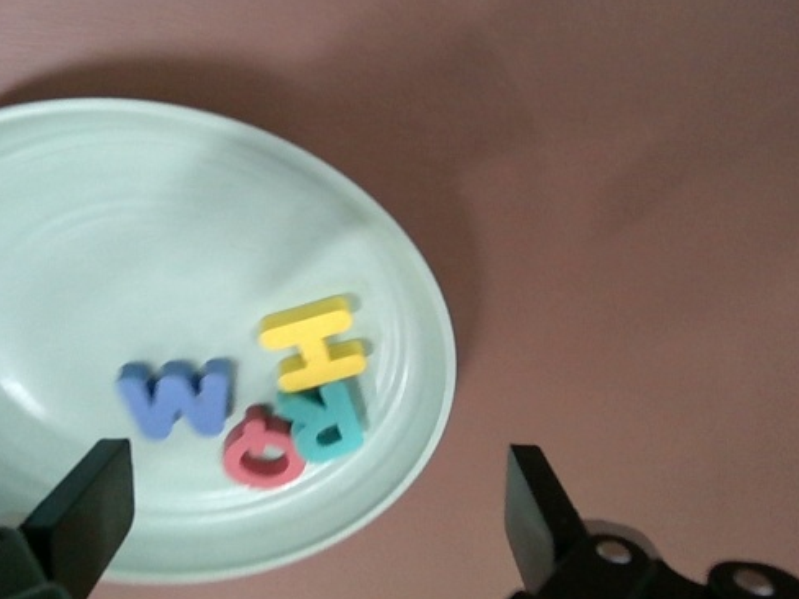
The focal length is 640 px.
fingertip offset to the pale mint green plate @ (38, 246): 9.3 centimetres left, then 5.6 centimetres up, then 4.2 centimetres forward
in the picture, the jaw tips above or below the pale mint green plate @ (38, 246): below
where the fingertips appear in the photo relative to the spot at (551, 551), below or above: above
